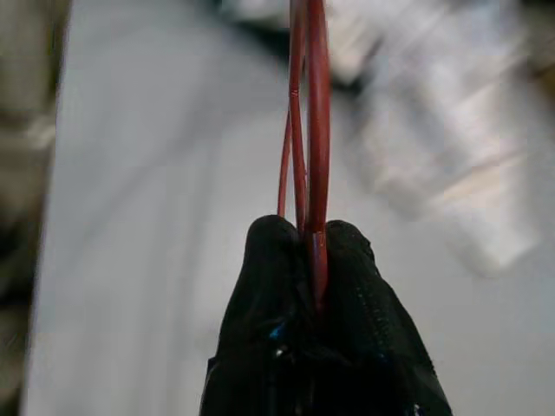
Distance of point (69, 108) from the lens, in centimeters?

25.0 centimeters

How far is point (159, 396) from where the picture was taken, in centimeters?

18.4 centimeters

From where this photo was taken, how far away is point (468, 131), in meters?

0.318 meters

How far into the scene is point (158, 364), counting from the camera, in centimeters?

19.1 centimeters

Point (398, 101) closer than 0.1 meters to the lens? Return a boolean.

false

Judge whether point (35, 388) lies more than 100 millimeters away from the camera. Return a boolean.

true

